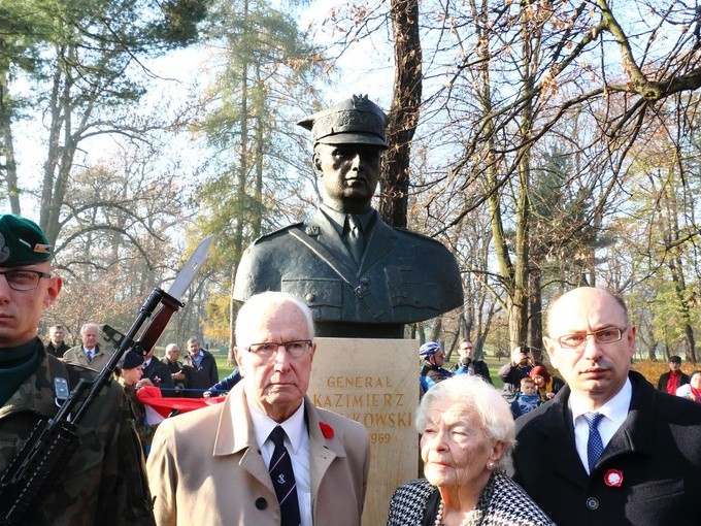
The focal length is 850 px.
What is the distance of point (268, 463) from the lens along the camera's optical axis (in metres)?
2.73

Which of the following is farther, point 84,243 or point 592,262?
point 84,243

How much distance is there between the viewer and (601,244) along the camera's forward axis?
25801 mm

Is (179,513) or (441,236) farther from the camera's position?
(441,236)

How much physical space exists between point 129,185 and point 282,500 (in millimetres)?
27460

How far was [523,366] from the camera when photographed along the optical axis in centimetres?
1073

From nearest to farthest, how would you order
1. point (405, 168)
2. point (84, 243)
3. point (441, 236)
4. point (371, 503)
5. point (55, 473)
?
1. point (55, 473)
2. point (371, 503)
3. point (405, 168)
4. point (441, 236)
5. point (84, 243)

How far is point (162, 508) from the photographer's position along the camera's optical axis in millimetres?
2740

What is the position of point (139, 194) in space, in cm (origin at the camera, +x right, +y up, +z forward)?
(-659, 214, 2663)

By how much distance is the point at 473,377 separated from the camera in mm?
2807

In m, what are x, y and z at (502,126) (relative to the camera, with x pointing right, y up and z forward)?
(1.58, 1.42, 8.88)

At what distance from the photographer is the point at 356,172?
4.73 meters

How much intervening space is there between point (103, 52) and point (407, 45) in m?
7.43

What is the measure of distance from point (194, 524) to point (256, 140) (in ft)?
77.0

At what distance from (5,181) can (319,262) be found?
1318 cm

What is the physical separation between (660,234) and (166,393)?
12340 mm

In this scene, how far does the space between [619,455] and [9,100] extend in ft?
46.5

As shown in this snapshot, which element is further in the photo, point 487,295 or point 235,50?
point 487,295

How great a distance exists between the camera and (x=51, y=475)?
7.18 ft

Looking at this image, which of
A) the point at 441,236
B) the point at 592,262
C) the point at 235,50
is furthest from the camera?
the point at 235,50

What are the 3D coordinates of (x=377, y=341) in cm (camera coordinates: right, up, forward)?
(14, -41, 447)

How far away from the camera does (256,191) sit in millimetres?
25716

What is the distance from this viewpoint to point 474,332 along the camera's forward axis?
1773 inches
